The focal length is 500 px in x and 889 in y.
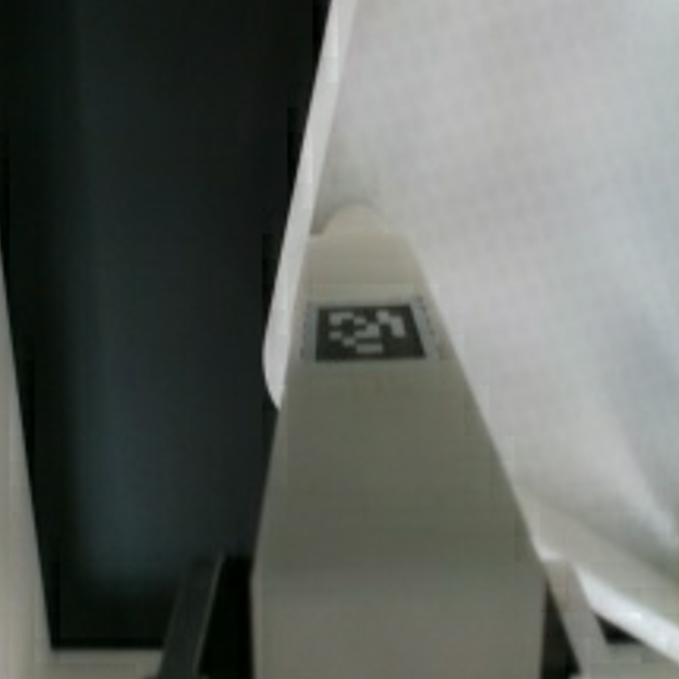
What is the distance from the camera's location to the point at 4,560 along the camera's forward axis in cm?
18.8

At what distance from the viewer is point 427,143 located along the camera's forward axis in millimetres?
170

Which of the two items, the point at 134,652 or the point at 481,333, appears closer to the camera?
the point at 481,333

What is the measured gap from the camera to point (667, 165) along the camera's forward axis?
169 mm

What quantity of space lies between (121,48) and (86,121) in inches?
0.76

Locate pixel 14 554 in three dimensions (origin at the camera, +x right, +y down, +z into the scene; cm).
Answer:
(-12.5, 4.6, 19.3)

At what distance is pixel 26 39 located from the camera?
0.558 ft

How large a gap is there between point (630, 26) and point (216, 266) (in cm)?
14.7

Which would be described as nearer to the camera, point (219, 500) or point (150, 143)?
point (150, 143)

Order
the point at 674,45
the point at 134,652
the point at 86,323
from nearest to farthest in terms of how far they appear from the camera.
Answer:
1. the point at 674,45
2. the point at 86,323
3. the point at 134,652

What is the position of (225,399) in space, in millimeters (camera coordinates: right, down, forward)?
(-43, 13, 190)

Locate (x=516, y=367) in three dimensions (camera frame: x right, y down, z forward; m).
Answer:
(0.065, 0.006, 0.183)

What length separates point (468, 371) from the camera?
0.602 ft

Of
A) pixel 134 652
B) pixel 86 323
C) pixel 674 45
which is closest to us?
pixel 674 45

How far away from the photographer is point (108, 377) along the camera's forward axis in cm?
19.0

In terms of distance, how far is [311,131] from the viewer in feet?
0.56

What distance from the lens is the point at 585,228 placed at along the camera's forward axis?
173 millimetres

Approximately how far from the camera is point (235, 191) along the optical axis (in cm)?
17.6

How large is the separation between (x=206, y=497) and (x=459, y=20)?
135 mm

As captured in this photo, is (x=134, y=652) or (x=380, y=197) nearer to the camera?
(x=380, y=197)

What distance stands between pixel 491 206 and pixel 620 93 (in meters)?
0.05

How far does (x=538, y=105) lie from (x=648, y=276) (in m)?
0.05

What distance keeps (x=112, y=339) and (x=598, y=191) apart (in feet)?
0.58
